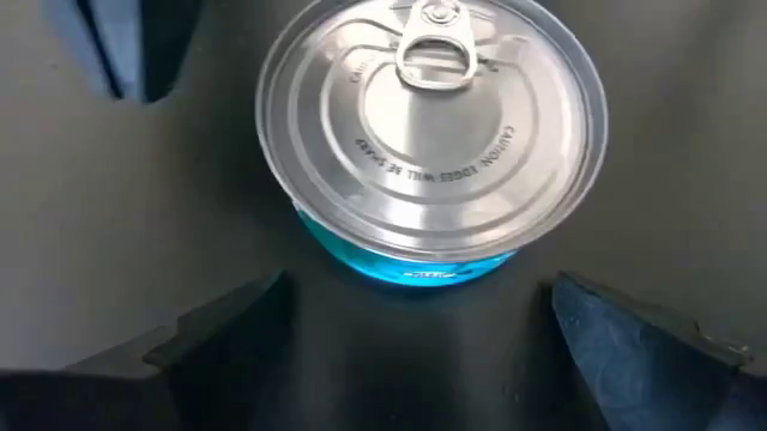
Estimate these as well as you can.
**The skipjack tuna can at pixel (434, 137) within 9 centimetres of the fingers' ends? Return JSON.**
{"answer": true}

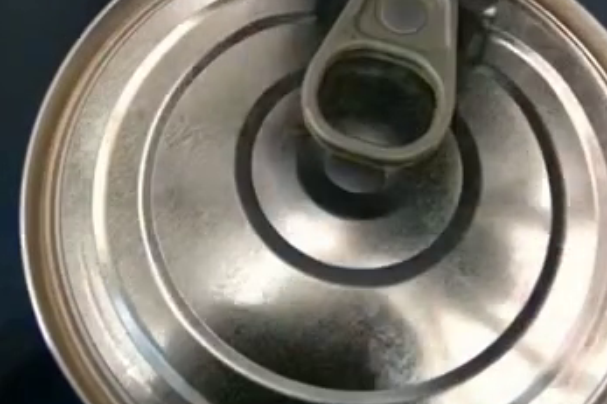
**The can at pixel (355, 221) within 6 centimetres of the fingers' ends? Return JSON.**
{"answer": true}

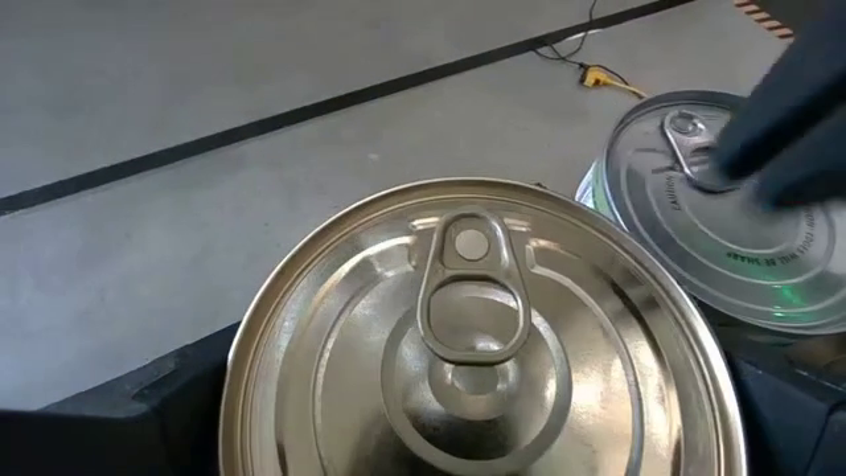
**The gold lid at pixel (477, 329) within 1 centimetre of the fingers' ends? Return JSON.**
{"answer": false}

